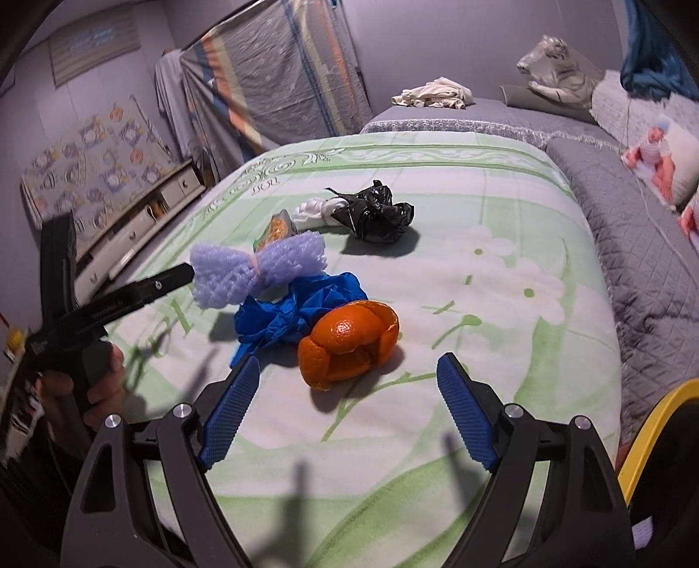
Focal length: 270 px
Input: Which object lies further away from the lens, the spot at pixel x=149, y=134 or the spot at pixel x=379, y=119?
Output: The spot at pixel x=149, y=134 is the farther one.
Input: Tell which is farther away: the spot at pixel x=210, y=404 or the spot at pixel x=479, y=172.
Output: I think the spot at pixel x=479, y=172.
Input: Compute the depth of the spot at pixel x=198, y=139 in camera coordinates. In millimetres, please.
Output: It's 2166 mm away.
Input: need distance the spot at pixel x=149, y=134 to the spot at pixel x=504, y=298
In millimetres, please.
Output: It's about 3284 mm.
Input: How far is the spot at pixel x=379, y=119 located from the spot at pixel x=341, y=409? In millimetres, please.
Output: Straight line: 1449 mm.
